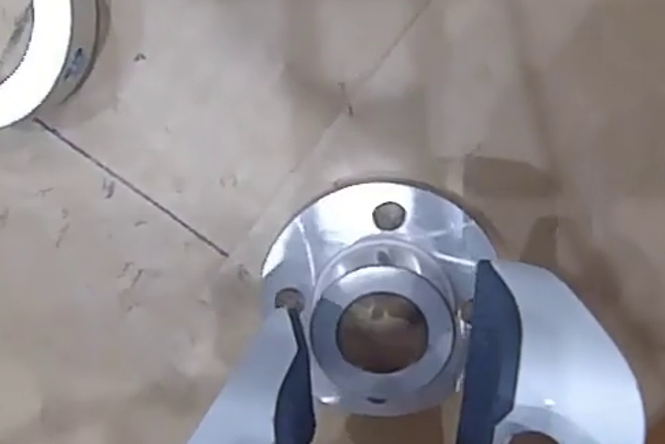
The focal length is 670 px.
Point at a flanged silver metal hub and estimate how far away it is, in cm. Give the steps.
Position in the image: (376, 265)
Endpoints: (336, 406), (403, 183)
Size in the image = sqrt((403 - 336)**2 + (406 - 183)**2) = 233 px
Real size ~ 5.4 cm
Distance = focal length * real size / size in the image = 670 * 5.4 / 233 = 15.5 cm
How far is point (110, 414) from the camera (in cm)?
17.9
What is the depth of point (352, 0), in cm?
14.5
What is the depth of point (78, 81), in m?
0.146
